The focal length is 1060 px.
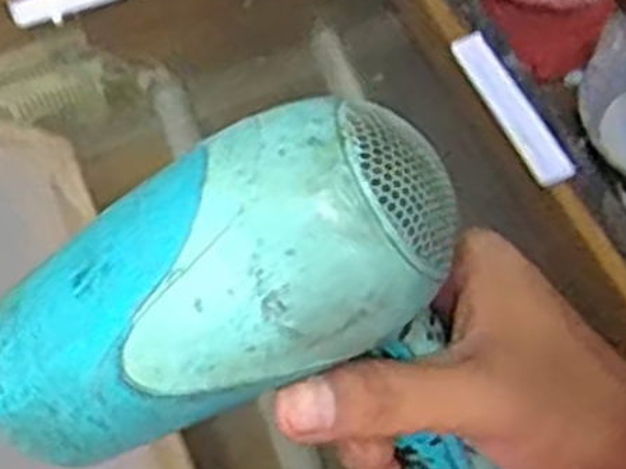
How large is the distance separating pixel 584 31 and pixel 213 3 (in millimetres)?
333

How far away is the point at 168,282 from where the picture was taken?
0.269 metres

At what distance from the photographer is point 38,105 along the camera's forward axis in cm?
80.8

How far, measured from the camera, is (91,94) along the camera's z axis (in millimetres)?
813

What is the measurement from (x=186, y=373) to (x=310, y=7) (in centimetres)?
67.2

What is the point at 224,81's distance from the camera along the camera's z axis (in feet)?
2.807

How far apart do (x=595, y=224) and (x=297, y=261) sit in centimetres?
41.6

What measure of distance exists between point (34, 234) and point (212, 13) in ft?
1.426

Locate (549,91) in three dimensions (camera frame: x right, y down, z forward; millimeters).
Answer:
(201, -122, 884)

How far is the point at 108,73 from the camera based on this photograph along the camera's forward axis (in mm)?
816

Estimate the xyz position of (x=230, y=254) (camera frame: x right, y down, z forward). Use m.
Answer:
(-0.020, 0.005, 0.264)

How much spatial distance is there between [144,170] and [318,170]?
0.563 metres

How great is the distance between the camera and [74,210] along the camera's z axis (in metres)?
0.602

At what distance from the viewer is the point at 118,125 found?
81.0cm

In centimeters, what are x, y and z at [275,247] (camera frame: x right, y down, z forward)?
(-0.9, 0.3, 26.0)

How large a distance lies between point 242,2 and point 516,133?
1.159 ft

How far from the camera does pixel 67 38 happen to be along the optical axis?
85.1cm

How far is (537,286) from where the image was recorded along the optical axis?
1.030 feet
